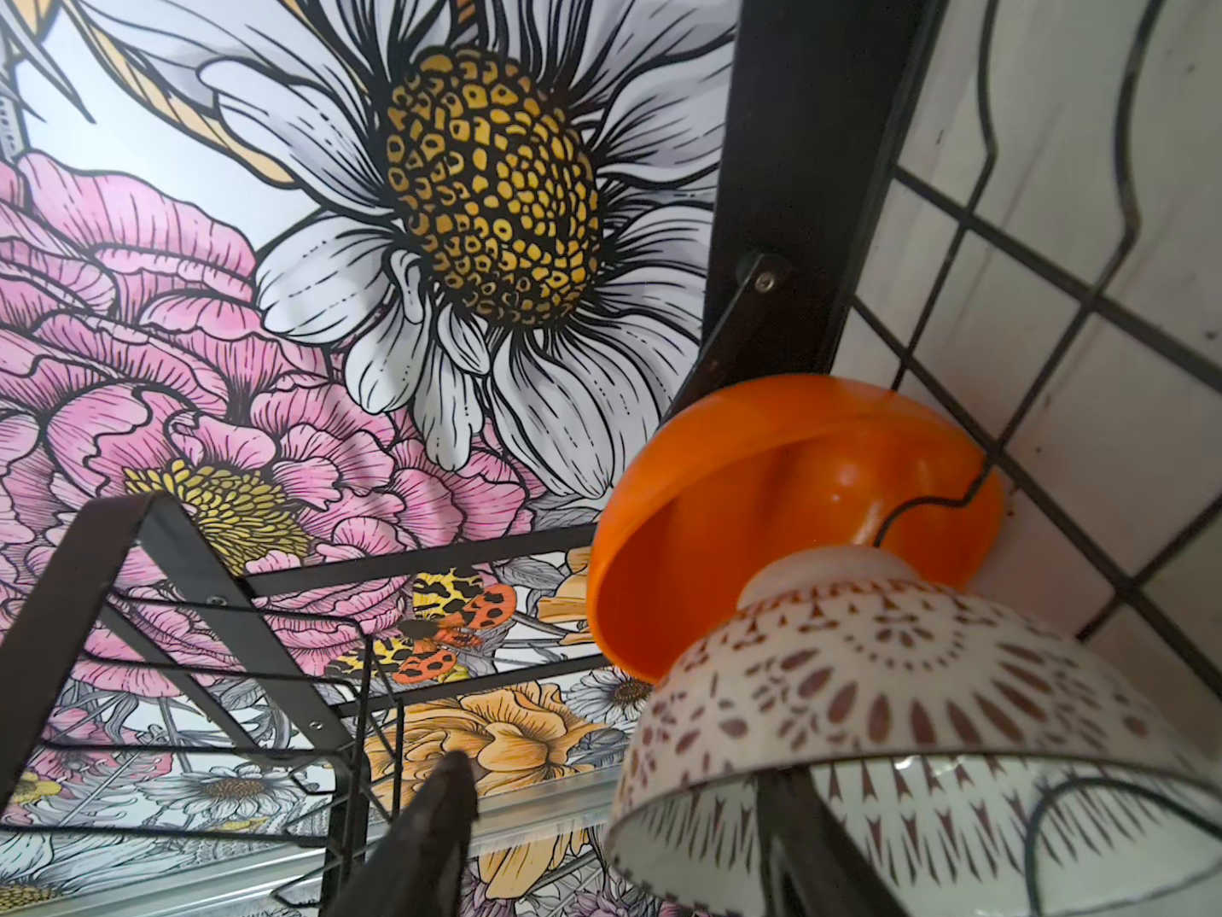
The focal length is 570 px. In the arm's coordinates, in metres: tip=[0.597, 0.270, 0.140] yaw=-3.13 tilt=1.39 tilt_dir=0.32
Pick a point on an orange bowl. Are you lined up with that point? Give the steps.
Orange bowl: at (846, 460)
Where the gripper would land if it went straight down: (651, 771)
Error right in the picture ≈ -0.070 m (measured parallel to the ground, though from here the point appears right of the landing spot)
Error up in the picture ≈ -0.015 m (measured parallel to the ground, though from here the point appears above the landing spot)
Picture right, in the arm's axes = (cos(yaw), sin(yaw)) = (cos(-3.13), sin(-3.13)) = (-1.000, -0.012)
Picture up, in the arm's axes = (-sin(yaw), cos(yaw)) = (0.012, -1.000)
Move = error right × picture right + error up × picture up = -0.070 × (-1.000, -0.012) + (-0.015) × (0.012, -1.000) = (0.070, 0.016) m
New position = tip + move = (0.597, 0.270) + (0.070, 0.016) = (0.667, 0.286) m
Distance to move = √(0.070² + 0.016²) = 0.072 m
Lined up (within 0.02 m)? 0.072 ≥ 0.02, so no
